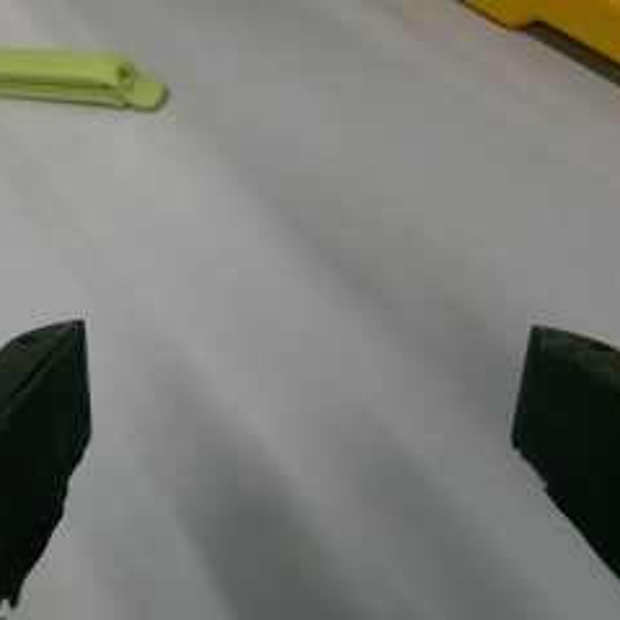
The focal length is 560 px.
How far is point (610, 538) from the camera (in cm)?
7.3
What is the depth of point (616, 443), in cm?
7.2
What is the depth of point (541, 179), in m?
0.16
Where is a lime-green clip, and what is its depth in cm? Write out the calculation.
Pixel: (29, 73)
Endpoints: (67, 99), (71, 53)
Size in pixels = sqrt((71 - 67)^2 + (99 - 53)^2) = 46 px
Actual size ≈ 1.5 cm
Depth = focal length * actual size / size in pixels = 560 * 1.5 / 46 = 18.3 cm
